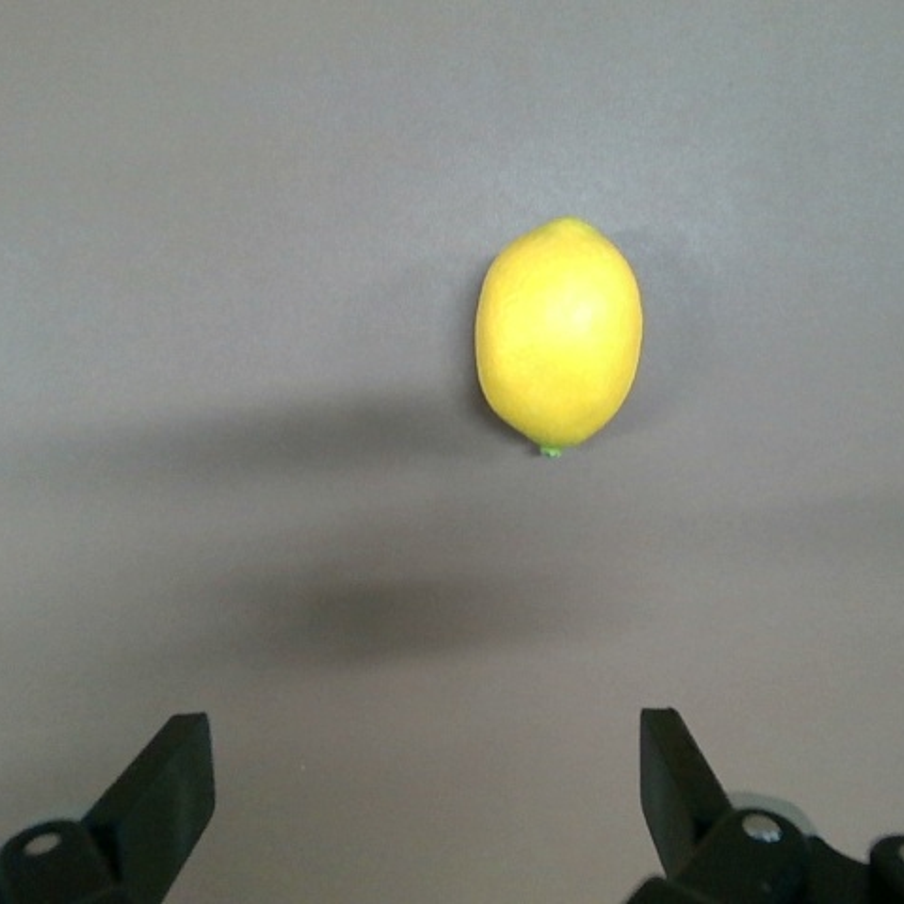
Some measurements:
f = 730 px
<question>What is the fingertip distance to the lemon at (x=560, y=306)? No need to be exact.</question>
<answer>15 cm</answer>
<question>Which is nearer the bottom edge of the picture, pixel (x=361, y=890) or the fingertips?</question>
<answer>pixel (x=361, y=890)</answer>
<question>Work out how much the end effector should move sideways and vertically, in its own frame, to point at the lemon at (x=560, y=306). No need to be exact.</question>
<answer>right by 4 cm, then up by 10 cm</answer>
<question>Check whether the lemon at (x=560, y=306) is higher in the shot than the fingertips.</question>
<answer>yes</answer>
